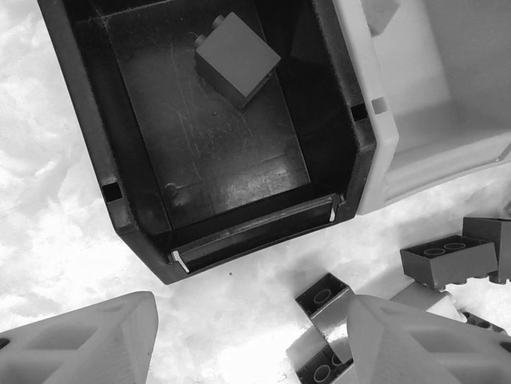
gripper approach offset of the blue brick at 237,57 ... 0.124 meters
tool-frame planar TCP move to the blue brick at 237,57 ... left by 0.009 meters, up by 0.064 meters
